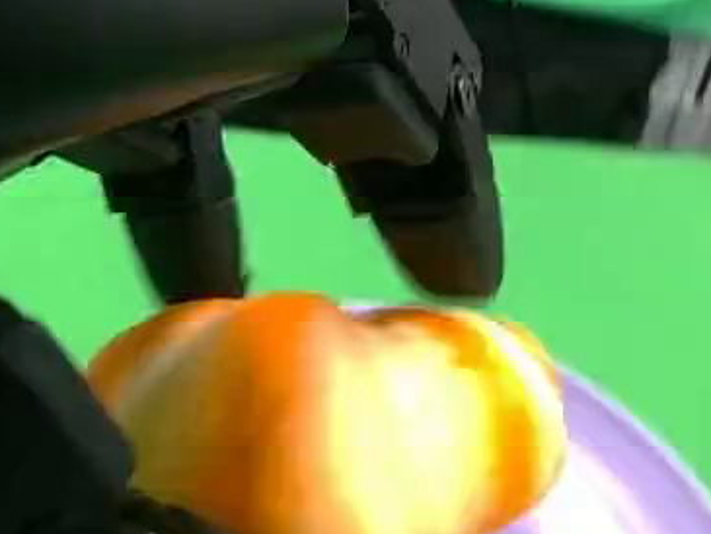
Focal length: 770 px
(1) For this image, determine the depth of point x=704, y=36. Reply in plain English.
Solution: About 32.6 inches from the camera.
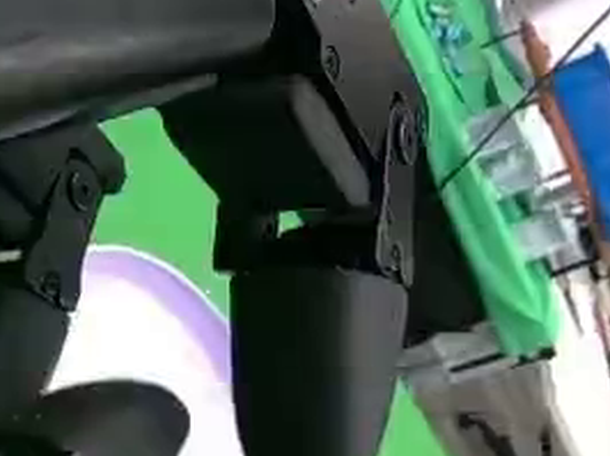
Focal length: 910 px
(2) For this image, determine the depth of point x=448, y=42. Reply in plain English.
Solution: About 43.8 inches from the camera.
